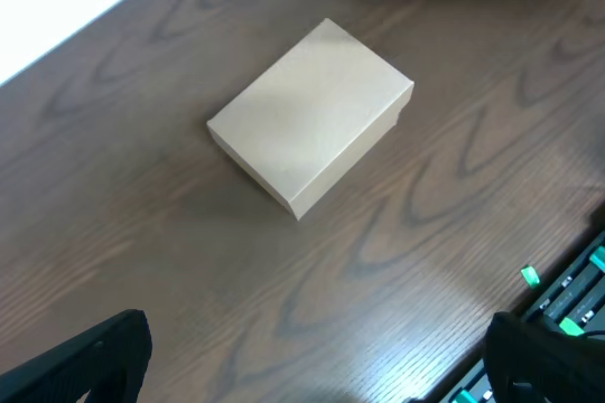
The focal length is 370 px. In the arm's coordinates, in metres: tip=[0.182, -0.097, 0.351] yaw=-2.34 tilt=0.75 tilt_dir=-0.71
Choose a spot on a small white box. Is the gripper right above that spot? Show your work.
Small white box: at (303, 123)
Going straight down, the gripper lands at: (329, 316)
Gap right in the picture: about -0.026 m
Gap up in the picture: about 0.203 m
Picture right, in the arm's axes = (cos(yaw), sin(yaw)) = (cos(-2.34), sin(-2.34)) = (-0.696, -0.718)
Picture up, in the arm's axes = (-sin(yaw), cos(yaw)) = (0.718, -0.696)
Move = gap right * picture right + gap up * picture up = -0.026 * (-0.696, -0.718) + 0.203 * (0.718, -0.696) = (0.164, -0.123) m
Target = tip + move = (0.182, -0.097) + (0.164, -0.123) = (0.346, -0.220) m
Distance to move = sqrt(0.164^2 + (-0.123)^2) = 0.205 m
Lined up (within 0.02 m)? 0.205 >= 0.02, so no
